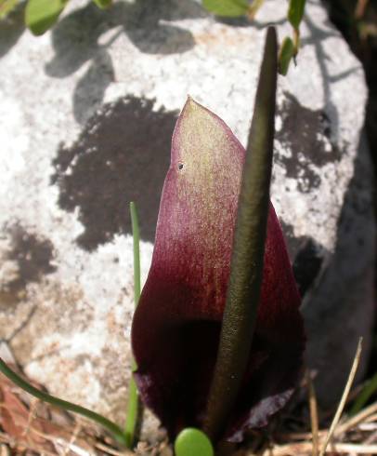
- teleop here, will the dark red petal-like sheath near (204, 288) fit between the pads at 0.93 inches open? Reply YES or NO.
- NO.
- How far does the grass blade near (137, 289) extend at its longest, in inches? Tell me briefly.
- The overall length of the grass blade near (137, 289) works out to 2.9 inches.
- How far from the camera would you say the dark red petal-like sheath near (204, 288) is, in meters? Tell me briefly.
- The depth of the dark red petal-like sheath near (204, 288) is 0.267 meters.
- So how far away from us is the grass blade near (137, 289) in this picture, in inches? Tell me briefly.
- The grass blade near (137, 289) lies at roughly 11.1 inches from the camera.
